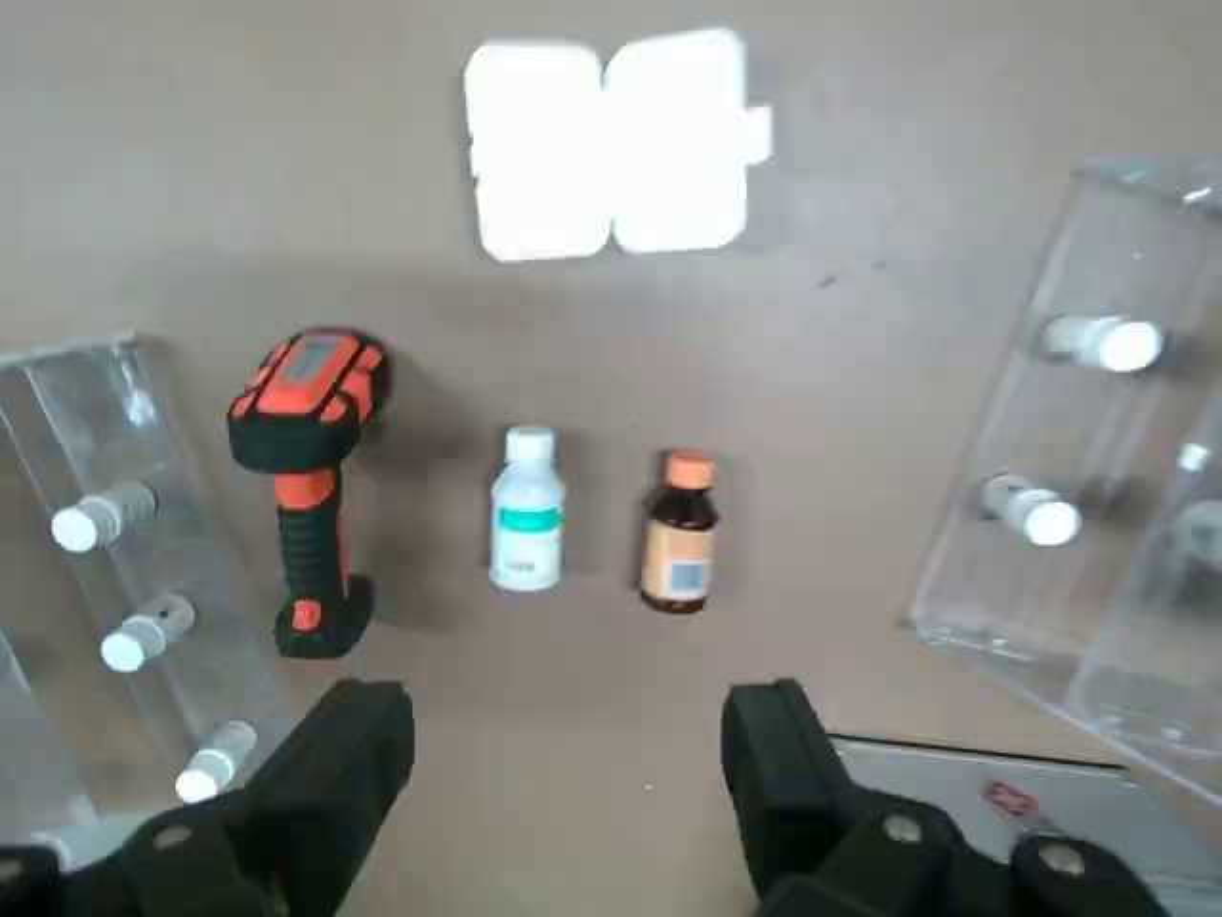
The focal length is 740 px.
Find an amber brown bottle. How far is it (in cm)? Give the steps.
Position in the image: (676, 572)
Opposite edges: (673, 613), (688, 451)
Size in pixels = sqrt((688 - 673)**2 + (613 - 451)**2) = 163 px
True size ~ 10.3 cm
Distance from the camera = focal length * true size / size in pixels = 740 * 10.3 / 163 = 46.8 cm
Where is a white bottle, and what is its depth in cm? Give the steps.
Position in the image: (527, 491)
Opposite edges: (527, 426), (527, 591)
Size in pixels = 591 - 426 = 165 px
True size ~ 10.2 cm
Distance from the camera = focal length * true size / size in pixels = 740 * 10.2 / 165 = 45.7 cm
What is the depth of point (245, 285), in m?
0.45
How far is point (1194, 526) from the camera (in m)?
0.41
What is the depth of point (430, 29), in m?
0.41
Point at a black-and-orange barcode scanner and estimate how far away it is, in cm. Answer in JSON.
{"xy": [298, 419], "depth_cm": 37.7}
